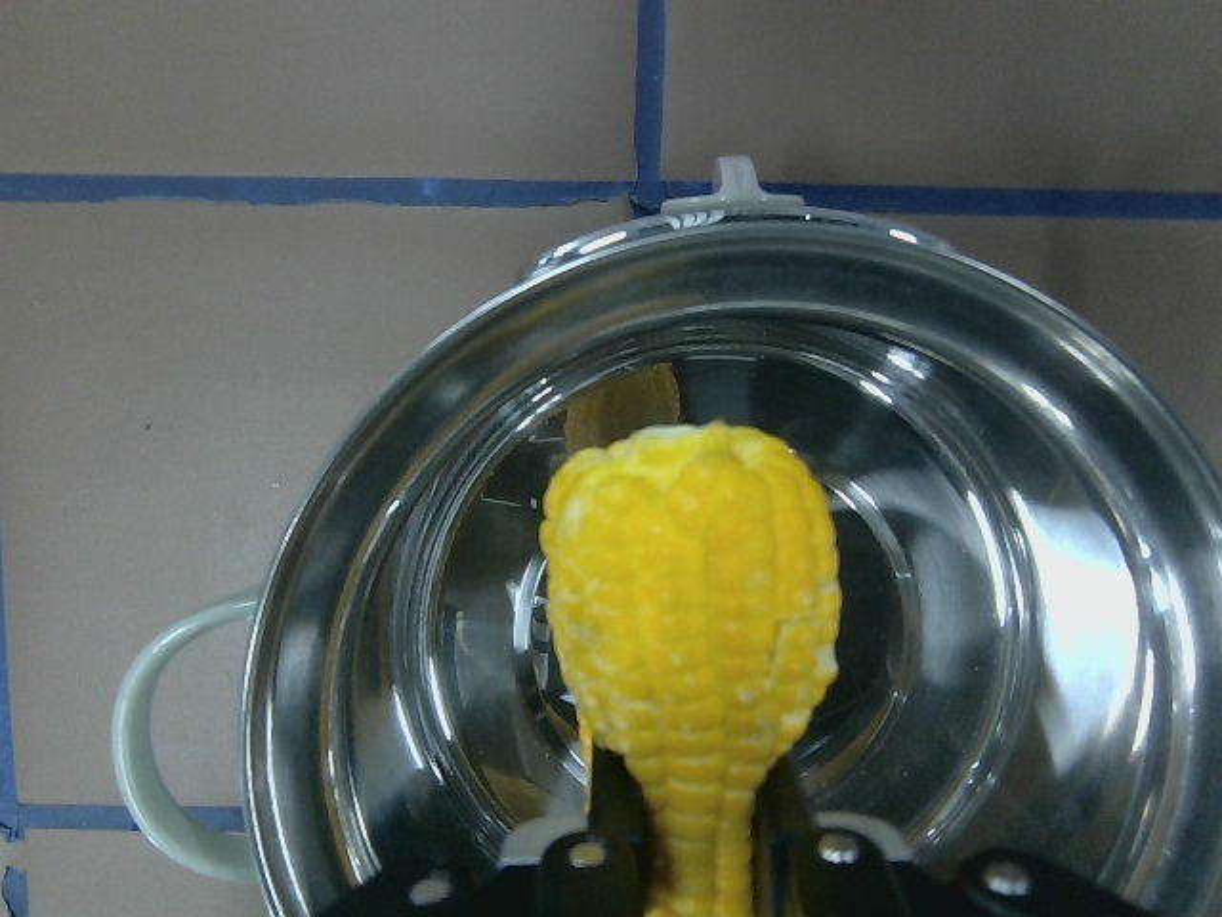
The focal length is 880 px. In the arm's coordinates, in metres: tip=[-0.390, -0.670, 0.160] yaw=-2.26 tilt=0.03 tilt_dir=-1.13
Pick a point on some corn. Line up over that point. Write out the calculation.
Corn: at (690, 539)
Going straight down, the gripper lands at: (684, 778)
Error right in the picture ≈ -0.001 m
Error up in the picture ≈ 0.046 m
Picture right, in the arm's axes = (cos(yaw), sin(yaw)) = (cos(-2.26), sin(-2.26)) = (-0.636, -0.772)
Picture up, in the arm's axes = (-sin(yaw), cos(yaw)) = (0.772, -0.636)
Move = error right × picture right + error up × picture up = -0.001 × (-0.636, -0.772) + 0.046 × (0.772, -0.636) = (0.036, -0.028) m
New position = tip + move = (-0.390, -0.670) + (0.036, -0.028) = (-0.354, -0.698) m
Distance to move = √(0.036² + (-0.028)²) = 0.046 m
Lined up before moving (within 0.02 m)? 0.046 ≥ 0.02, so no
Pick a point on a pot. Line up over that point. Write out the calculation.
Pot: at (1024, 702)
Going straight down, the gripper lands at: (684, 778)
Error right in the picture ≈ 0.104 m
Error up in the picture ≈ -0.018 m (measured in the arm's xy plane; from this camera angle, the point appears above the landing spot)
Picture right, in the arm's axes = (cos(yaw), sin(yaw)) = (cos(-2.26), sin(-2.26)) = (-0.636, -0.772)
Picture up, in the arm's axes = (-sin(yaw), cos(yaw)) = (0.772, -0.636)
Move = error right × picture right + error up × picture up = 0.104 × (-0.636, -0.772) + (-0.018) × (0.772, -0.636) = (-0.080, -0.069) m
New position = tip + move = (-0.390, -0.670) + (-0.080, -0.069) = (-0.470, -0.739) m
Distance to move = √((-0.080)² + (-0.069)²) = 0.106 m
Lined up before moving (within 0.02 m)? 0.106 ≥ 0.02, so no
